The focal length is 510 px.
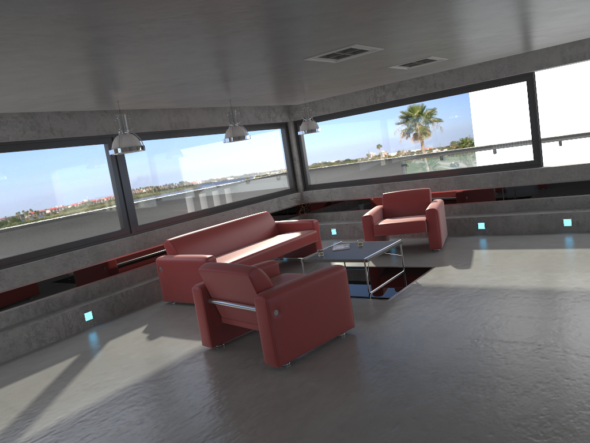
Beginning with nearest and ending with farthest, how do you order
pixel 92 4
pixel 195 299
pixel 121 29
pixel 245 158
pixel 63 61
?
1. pixel 92 4
2. pixel 121 29
3. pixel 63 61
4. pixel 195 299
5. pixel 245 158

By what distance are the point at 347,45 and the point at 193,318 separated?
366 cm

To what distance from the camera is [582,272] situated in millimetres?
5666

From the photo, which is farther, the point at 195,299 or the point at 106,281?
the point at 106,281

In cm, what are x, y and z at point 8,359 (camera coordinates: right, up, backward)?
(-323, -155, -576)

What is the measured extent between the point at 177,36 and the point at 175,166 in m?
5.24

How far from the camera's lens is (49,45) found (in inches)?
121

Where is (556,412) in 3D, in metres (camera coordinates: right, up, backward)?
(1.59, -1.16, -3.10)

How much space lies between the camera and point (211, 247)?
755 centimetres

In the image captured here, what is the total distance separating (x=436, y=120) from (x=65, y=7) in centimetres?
756

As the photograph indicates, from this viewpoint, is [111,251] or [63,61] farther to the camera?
[111,251]

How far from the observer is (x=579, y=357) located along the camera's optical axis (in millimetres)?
3732

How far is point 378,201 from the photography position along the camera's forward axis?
9845 millimetres

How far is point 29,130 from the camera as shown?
6.37m

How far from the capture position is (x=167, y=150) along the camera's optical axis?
326 inches

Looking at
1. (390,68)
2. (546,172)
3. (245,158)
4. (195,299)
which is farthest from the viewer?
(245,158)

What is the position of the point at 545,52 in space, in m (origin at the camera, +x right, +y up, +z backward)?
(3.78, 2.54, -7.70)

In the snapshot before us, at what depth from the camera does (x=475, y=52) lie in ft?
20.3

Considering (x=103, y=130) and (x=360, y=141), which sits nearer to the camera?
(x=103, y=130)

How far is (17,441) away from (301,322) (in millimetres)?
2340

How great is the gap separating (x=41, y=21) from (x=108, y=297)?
4799 millimetres

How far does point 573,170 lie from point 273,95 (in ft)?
15.4

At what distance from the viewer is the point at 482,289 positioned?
5610 mm
